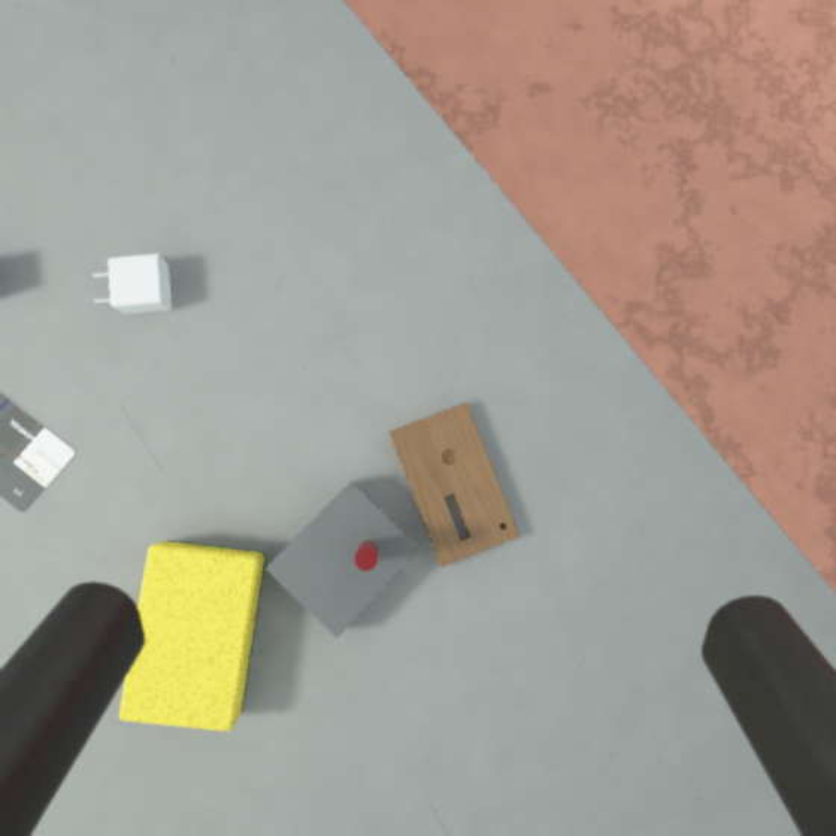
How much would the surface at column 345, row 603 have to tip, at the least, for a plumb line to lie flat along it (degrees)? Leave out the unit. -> 90
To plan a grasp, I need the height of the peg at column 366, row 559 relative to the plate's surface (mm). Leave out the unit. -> 40
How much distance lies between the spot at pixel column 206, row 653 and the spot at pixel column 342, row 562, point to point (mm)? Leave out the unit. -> 103
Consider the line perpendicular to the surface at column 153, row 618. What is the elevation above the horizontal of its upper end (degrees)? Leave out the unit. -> 90
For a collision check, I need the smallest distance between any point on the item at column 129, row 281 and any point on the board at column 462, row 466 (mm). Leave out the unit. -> 183
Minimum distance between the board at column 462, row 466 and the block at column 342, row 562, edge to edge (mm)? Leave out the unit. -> 9
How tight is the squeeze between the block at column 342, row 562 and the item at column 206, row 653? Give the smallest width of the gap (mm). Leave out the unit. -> 4
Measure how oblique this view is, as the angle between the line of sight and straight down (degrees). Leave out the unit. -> 7
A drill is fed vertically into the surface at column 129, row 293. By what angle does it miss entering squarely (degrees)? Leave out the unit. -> 1
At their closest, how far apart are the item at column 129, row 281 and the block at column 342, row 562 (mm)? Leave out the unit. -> 183
